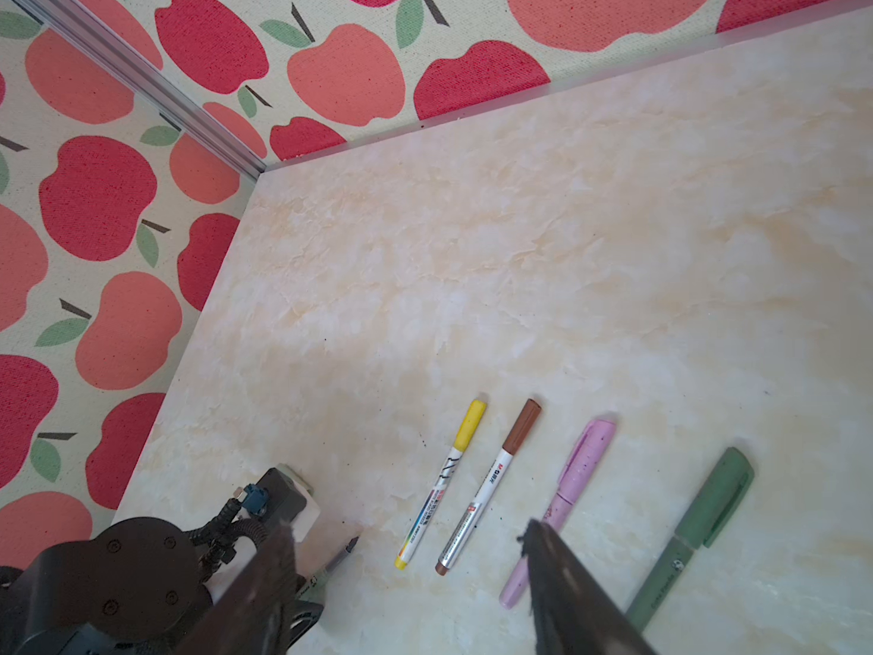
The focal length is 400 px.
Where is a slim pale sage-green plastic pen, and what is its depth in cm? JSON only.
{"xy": [715, 504], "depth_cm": 22.7}
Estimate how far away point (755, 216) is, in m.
0.277
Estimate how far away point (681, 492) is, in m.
0.245
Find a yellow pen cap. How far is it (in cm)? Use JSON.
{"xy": [477, 407], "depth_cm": 33.1}
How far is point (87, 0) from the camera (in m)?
0.569
